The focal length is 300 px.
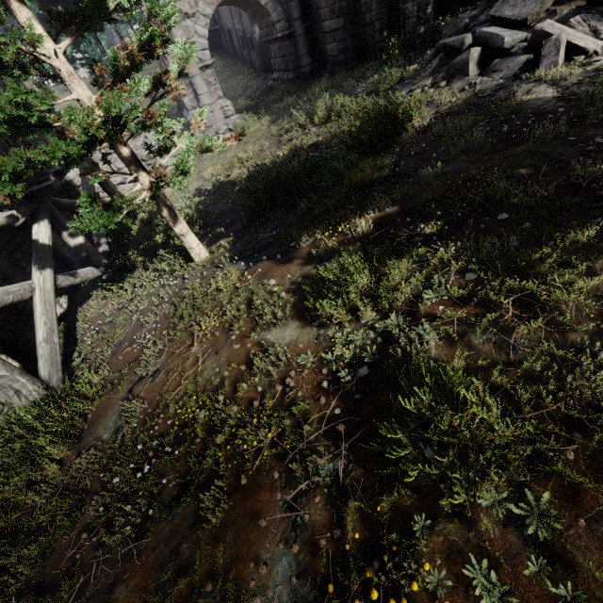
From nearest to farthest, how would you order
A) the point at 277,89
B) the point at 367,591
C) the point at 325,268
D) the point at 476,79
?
1. the point at 367,591
2. the point at 325,268
3. the point at 476,79
4. the point at 277,89

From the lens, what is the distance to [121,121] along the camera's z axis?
14.0 feet

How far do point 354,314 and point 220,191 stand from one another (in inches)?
315

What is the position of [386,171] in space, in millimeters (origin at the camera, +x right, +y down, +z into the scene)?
(1615, -2472, 5711)

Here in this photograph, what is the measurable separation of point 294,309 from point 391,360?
5.44 ft

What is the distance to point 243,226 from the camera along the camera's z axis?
297 inches

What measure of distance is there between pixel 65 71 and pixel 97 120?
1814mm

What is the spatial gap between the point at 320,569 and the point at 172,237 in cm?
842

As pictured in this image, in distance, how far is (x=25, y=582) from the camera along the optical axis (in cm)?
354

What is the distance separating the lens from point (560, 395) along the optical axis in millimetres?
2365

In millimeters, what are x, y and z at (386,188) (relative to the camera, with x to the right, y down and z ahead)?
(1580, -2086, 5586)

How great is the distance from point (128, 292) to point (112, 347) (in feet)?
6.96

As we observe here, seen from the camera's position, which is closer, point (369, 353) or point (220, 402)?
point (369, 353)

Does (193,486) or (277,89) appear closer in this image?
(193,486)

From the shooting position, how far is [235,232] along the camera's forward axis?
7684 mm

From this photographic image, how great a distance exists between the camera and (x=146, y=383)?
481 cm

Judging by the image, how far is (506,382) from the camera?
2543 millimetres

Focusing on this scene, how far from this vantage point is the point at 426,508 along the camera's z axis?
2.35 meters

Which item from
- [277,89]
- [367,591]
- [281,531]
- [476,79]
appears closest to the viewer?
[367,591]

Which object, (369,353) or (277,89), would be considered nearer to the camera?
(369,353)

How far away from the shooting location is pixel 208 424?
3885mm

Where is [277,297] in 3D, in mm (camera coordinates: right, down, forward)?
(-364, -64, 4562)

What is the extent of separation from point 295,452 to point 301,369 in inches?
37.5
